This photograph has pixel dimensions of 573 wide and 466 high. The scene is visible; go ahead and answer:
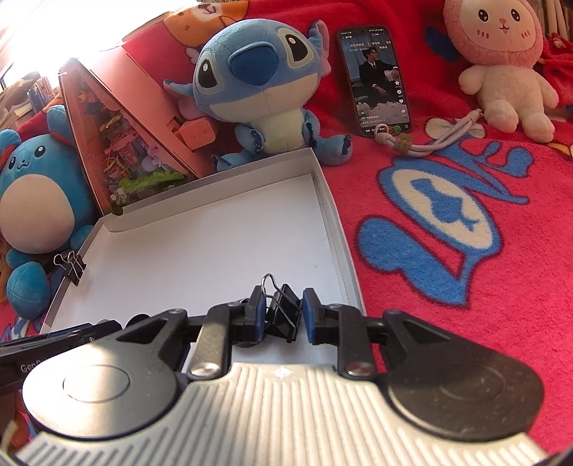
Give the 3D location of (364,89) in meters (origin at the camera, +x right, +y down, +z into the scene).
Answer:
(0.110, -0.186, 0.314)

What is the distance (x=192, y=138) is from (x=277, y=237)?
17.1 centimetres

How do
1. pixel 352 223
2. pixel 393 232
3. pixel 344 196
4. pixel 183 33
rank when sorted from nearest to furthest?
pixel 393 232
pixel 352 223
pixel 344 196
pixel 183 33

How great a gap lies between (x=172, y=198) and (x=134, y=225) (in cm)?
7.6

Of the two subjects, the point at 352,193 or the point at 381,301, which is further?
the point at 352,193

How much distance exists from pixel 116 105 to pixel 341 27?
308mm

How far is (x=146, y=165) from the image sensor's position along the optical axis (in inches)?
11.65

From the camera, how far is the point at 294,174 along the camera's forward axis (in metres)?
0.286

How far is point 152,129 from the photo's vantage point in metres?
0.262

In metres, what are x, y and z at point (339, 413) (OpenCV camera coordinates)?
(0.011, 0.036, 0.042)

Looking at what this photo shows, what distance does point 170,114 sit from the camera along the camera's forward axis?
0.299 metres

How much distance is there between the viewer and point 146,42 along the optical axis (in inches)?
11.03

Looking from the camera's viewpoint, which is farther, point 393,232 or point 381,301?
point 393,232

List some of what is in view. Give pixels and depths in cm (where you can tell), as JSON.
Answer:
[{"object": "phone", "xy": [380, 79], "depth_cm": 30.5}, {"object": "pink rabbit", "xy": [501, 61]}]

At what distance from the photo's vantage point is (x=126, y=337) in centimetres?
6.8

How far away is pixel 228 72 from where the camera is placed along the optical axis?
0.741 ft

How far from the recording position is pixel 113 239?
311 mm

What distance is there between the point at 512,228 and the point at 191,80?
0.413 m
